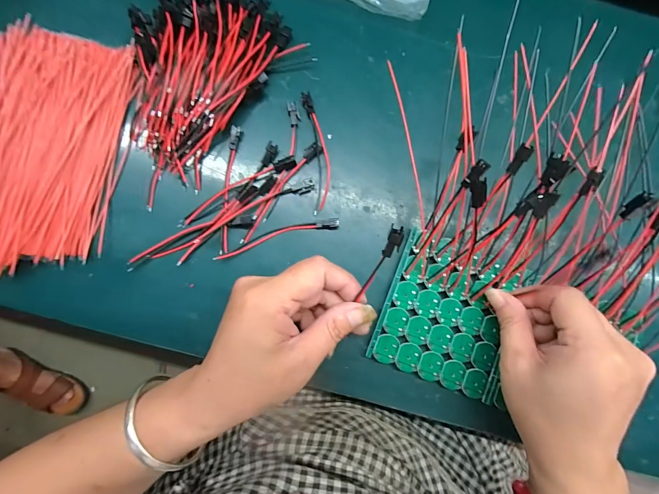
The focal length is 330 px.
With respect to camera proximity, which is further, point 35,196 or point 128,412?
point 35,196

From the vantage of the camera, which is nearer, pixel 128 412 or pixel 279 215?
pixel 128 412

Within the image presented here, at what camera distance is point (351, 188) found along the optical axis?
27.8 cm

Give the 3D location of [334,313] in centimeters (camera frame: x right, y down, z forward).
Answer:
(0.3, 4.3, 21.4)

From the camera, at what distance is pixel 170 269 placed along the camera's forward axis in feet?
0.86

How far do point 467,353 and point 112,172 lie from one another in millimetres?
316

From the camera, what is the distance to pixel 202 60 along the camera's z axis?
253mm

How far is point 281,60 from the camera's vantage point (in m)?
0.28

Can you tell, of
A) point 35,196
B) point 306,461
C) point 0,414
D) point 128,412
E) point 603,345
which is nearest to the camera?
point 603,345

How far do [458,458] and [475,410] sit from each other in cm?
12.9

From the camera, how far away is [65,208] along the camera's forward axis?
0.26 m

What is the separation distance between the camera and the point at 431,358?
0.851ft

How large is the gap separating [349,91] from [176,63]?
136 millimetres

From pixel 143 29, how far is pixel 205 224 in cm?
15.8

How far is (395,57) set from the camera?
0.29m

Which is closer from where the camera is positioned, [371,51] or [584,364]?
[584,364]

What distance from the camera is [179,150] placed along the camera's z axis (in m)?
0.26

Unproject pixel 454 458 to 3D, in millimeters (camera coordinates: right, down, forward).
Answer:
(131, 222, 351)

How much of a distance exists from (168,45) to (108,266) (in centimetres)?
17.5

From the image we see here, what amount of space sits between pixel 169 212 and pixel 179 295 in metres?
0.07

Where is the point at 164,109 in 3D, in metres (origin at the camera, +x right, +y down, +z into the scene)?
(-0.123, -0.103, 0.250)

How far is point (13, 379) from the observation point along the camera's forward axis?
2.801 ft

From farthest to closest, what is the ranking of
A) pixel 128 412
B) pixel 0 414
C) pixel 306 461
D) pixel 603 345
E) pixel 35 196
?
pixel 0 414 → pixel 306 461 → pixel 35 196 → pixel 128 412 → pixel 603 345
